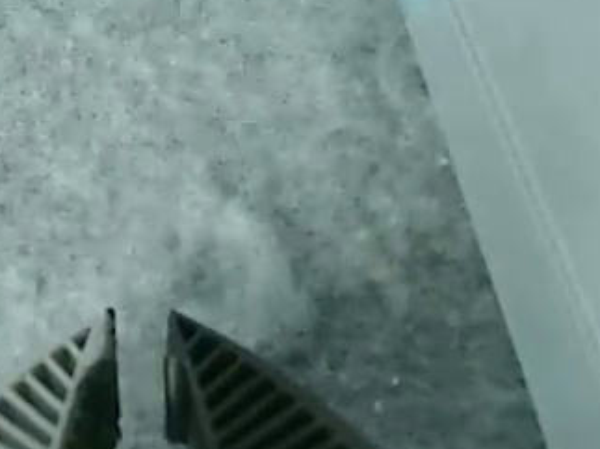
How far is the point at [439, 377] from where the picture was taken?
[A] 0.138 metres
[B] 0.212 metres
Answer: [A] 0.138 metres
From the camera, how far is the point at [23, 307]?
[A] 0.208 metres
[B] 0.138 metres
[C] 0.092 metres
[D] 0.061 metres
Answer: [B] 0.138 metres
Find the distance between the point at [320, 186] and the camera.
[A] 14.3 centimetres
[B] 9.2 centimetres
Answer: [A] 14.3 centimetres
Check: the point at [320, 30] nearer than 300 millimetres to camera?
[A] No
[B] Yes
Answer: [B] Yes
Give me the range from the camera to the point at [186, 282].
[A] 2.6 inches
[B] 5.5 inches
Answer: [B] 5.5 inches
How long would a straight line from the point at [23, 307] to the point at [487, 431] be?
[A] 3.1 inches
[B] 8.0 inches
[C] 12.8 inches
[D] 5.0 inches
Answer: [A] 3.1 inches
